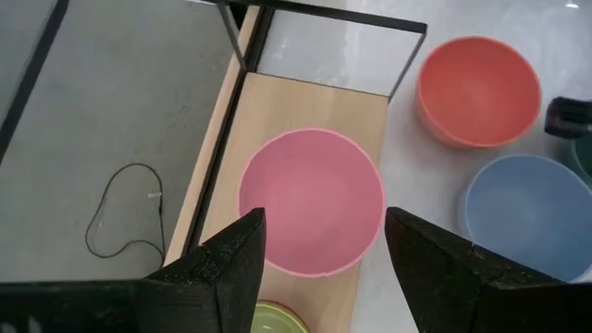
The depth at pixel [474, 184] is 403 mm.
In this image, the depth of pixel [212, 157] is roughly 412 mm.
From the lens, pixel [155, 143] is about 1324 mm away.
The depth at pixel [162, 71] is 1407 mm.
Along the camera's viewing axis, pixel [378, 197] is 298 mm out.
